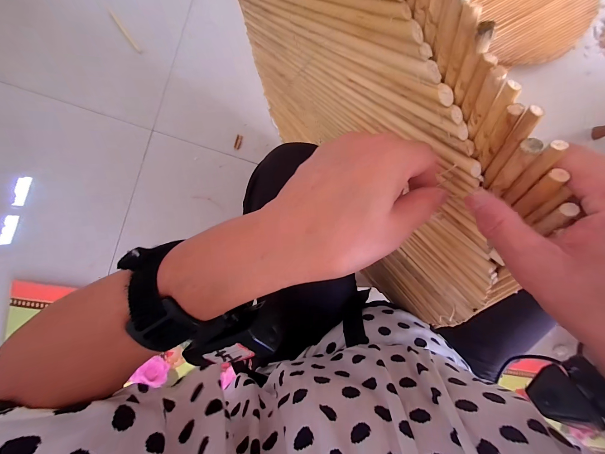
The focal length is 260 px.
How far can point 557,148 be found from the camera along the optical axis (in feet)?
0.407

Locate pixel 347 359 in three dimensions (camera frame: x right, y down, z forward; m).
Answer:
(0.056, 0.163, 0.318)

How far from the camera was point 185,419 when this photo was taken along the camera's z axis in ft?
0.754

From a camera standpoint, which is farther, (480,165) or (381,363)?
(381,363)

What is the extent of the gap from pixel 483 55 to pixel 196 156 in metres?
0.709

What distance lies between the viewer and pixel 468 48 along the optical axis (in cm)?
13.1

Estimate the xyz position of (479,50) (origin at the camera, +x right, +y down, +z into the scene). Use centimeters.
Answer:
(8.8, -8.7, 12.7)

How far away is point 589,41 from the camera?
32.67 inches

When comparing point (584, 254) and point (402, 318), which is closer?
point (584, 254)

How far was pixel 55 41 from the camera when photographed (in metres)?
1.126

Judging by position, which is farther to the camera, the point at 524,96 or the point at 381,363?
the point at 524,96

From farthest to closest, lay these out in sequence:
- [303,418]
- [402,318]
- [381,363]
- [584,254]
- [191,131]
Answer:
[191,131]
[402,318]
[381,363]
[303,418]
[584,254]

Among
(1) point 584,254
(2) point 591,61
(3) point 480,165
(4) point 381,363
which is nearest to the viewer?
(1) point 584,254

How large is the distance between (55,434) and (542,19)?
129.9 cm

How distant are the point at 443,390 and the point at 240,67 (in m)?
0.777

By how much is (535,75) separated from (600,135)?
0.282 m

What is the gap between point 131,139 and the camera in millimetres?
1303

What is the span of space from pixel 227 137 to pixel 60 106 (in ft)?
2.479

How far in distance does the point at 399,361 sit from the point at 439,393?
6.7cm

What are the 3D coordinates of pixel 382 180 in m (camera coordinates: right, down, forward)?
(0.040, -0.023, 0.126)

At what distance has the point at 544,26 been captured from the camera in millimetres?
771

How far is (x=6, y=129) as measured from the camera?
77.9 centimetres

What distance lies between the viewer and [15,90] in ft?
2.605
